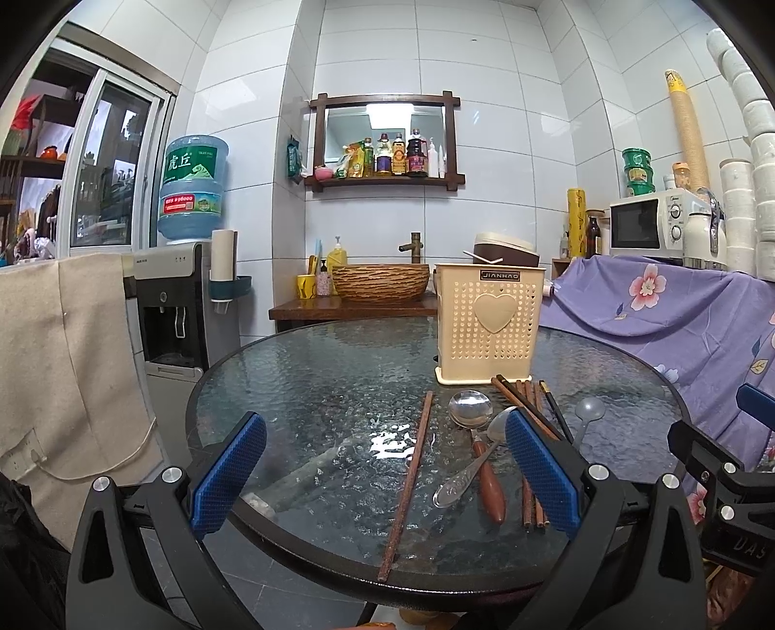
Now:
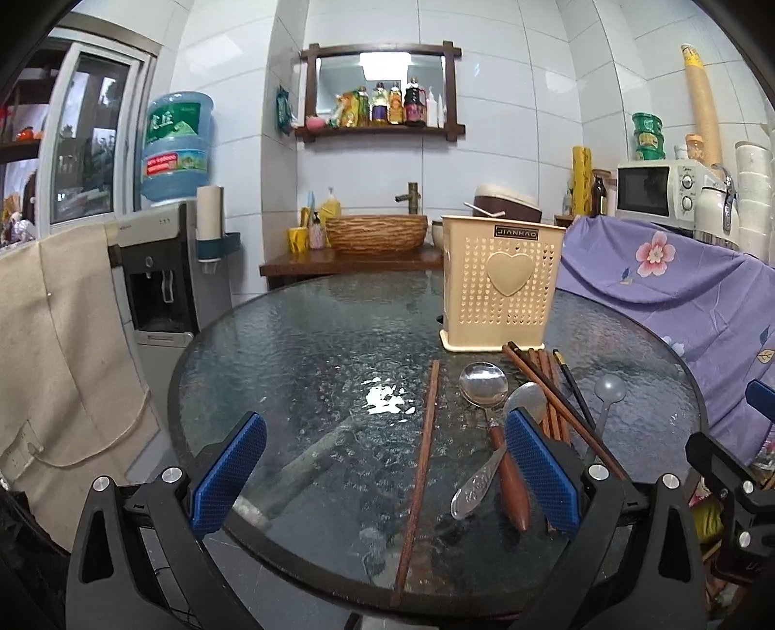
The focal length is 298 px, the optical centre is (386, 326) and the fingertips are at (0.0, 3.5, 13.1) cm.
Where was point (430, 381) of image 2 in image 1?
[423, 408]
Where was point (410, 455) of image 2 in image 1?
[402, 465]
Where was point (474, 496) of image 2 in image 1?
[455, 491]
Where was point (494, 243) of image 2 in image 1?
[480, 285]
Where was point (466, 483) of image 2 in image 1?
[448, 482]
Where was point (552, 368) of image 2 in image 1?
[537, 395]
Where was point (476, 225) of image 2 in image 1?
[464, 270]
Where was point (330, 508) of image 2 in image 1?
[330, 504]
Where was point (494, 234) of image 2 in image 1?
[480, 278]
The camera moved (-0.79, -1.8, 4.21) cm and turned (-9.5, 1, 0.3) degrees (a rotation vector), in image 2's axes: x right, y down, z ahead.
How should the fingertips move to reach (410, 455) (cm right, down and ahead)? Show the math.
Match in image 1: (402, 465)
Lens distortion: small
Corrected for the turn = (402, 465) rotated by (9.5, -1, -0.3) degrees = (397, 409)
Shift in y = 409 - 455 = -46 px
Pixels from centre = 409 - 326 = 83 px
Depth = (focal length * move down - pixels from centre * move ahead) / shift = (298 * (-1.8) - 83 * 4.21) / (-46) = (-536.4 - 349.43) / (-46) = -885.83 / (-46) = 19.3 cm
Right of the camera ≈ 1.6 cm
Down from the camera ≈ 9.0 cm
Offset = (right, down, depth) - fingertips = (1.6, 9.0, 19.3) - (0.0, 3.5, 13.1) = (1.6, 5.5, 6.2) cm
Between the fingers? no
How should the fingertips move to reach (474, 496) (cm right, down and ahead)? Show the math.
Match in image 1: (455, 491)
Lens distortion: significant, but it mostly cancels in the depth
Corrected for the turn = (455, 491) rotated by (9.5, -1, -0.3) degrees = (445, 431)
Shift in y = 431 - 496 = -65 px
Pixels from centre = 431 - 326 = 105 px
Depth = (focal length * move down - pixels from centre * move ahead) / shift = (298 * (-1.8) - 105 * 4.21) / (-65) = (-536.4 - 442.05) / (-65) = -978.45 / (-65) = 15.1 cm
Right of the camera ≈ 5.2 cm
Down from the camera ≈ 10.2 cm
Offset = (right, down, depth) - fingertips = (5.2, 10.2, 15.1) - (0.0, 3.5, 13.1) = (5.2, 6.7, 2.0) cm
Between the fingers? no
